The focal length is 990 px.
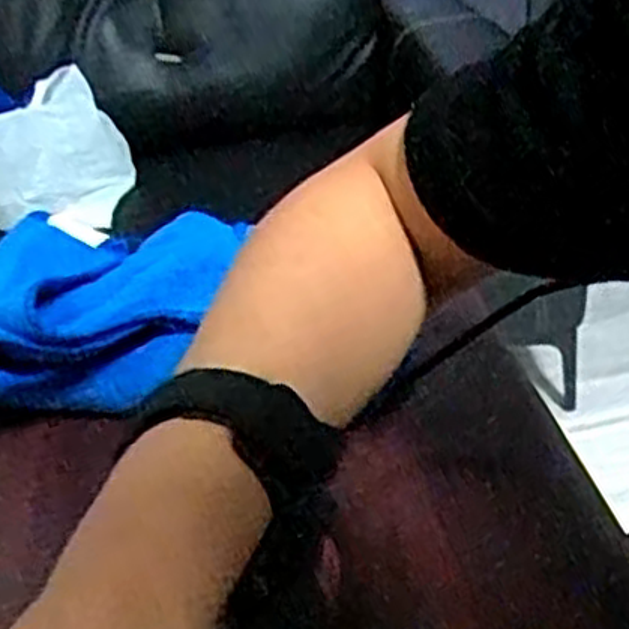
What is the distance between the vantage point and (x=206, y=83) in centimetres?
204.6

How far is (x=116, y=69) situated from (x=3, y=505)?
1.574 metres

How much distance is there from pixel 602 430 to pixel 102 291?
1.433 metres

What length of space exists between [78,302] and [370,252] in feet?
0.570

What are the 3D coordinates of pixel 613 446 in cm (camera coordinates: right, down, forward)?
(52.4, 23.2, 173.6)

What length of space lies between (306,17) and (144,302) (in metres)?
1.546

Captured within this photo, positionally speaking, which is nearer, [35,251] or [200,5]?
[35,251]

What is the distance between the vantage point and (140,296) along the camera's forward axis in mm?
480

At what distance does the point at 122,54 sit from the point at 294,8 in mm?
345

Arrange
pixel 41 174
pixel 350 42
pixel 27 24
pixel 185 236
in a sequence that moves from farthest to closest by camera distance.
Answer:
pixel 350 42
pixel 27 24
pixel 41 174
pixel 185 236

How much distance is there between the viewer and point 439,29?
7.078 feet

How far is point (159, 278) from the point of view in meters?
0.491

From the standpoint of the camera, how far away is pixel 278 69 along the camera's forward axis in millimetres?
2050

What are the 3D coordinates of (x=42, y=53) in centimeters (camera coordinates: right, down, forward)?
(-51.1, -49.2, 187.5)

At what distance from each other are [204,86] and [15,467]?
169.5 centimetres

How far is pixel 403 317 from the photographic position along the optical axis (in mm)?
378

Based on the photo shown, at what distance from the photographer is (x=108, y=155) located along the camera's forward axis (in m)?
1.761

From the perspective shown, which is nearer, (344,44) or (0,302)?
(0,302)

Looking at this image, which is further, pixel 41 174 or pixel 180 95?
pixel 180 95

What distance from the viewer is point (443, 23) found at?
7.162ft

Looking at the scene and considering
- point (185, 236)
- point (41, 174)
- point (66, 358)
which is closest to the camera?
point (66, 358)

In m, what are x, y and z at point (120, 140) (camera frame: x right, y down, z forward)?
(-0.350, -0.314, 1.797)

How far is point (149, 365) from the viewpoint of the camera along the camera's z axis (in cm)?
49.3
